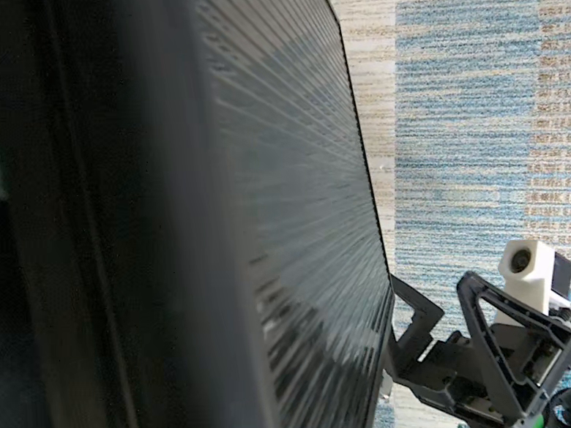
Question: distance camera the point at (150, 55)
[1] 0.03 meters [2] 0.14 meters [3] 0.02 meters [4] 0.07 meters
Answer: 4

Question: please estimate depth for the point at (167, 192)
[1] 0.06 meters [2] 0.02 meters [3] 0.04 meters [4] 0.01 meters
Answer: 1

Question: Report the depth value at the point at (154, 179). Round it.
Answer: 0.06 meters

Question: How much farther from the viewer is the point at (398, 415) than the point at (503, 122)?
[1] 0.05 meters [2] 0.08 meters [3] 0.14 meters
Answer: 3

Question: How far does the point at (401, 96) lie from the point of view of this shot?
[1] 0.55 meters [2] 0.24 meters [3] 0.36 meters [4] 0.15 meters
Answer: 1

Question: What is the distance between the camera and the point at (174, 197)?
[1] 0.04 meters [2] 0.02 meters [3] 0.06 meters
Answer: 3

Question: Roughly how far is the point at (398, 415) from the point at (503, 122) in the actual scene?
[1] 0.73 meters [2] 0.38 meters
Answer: 2

